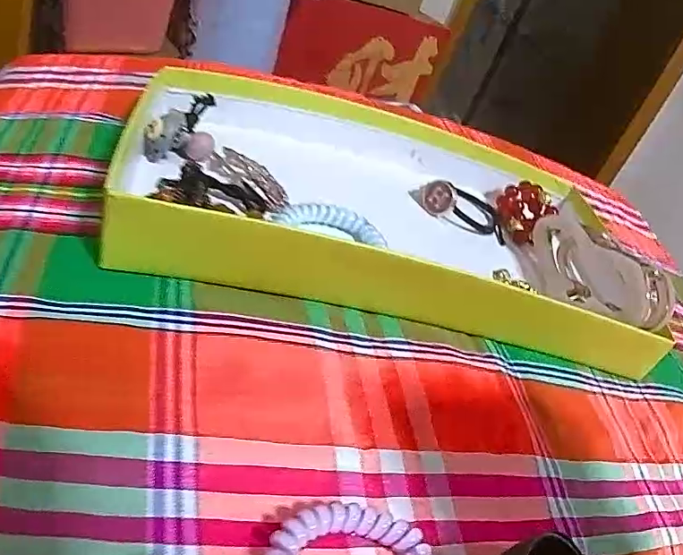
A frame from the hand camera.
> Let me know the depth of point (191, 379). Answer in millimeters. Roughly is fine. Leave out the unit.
169
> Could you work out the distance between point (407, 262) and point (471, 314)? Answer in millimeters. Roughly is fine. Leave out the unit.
42
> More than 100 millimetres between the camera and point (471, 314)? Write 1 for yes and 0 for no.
1
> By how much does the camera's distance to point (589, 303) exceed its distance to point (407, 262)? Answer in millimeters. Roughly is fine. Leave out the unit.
64
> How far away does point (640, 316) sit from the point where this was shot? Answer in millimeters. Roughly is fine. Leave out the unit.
241
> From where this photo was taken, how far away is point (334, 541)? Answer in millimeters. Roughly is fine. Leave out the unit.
142
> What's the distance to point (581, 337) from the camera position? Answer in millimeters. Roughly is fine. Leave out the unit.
245
